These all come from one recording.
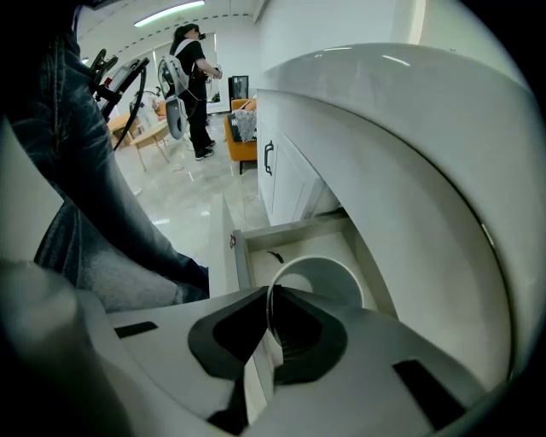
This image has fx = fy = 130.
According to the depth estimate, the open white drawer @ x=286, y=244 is 26.0 centimeters from the camera.
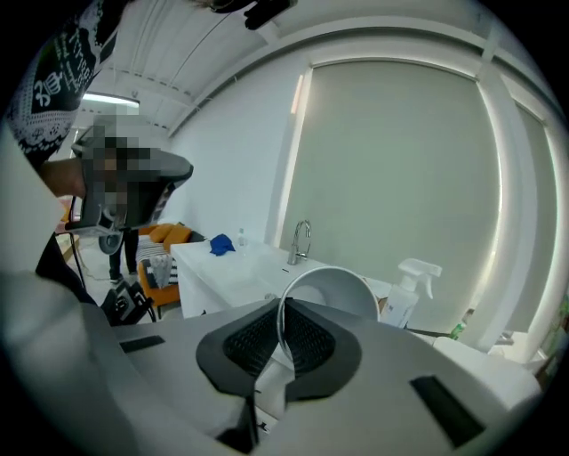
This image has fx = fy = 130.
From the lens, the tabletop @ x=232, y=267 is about 61.7 centimeters away.
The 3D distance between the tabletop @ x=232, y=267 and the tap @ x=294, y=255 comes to 33.5 centimeters.
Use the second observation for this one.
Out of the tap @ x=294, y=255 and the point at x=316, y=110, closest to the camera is the tap @ x=294, y=255.
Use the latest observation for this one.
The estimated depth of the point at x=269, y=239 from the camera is 98.7 centimeters.
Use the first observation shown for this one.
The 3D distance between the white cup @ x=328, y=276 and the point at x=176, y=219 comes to 126.2 centimeters.
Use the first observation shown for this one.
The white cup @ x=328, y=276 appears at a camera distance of 11.8 centimeters.
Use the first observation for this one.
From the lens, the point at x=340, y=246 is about 26.1 centimeters away.
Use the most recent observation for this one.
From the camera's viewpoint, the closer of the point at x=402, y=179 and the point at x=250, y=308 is the point at x=250, y=308.
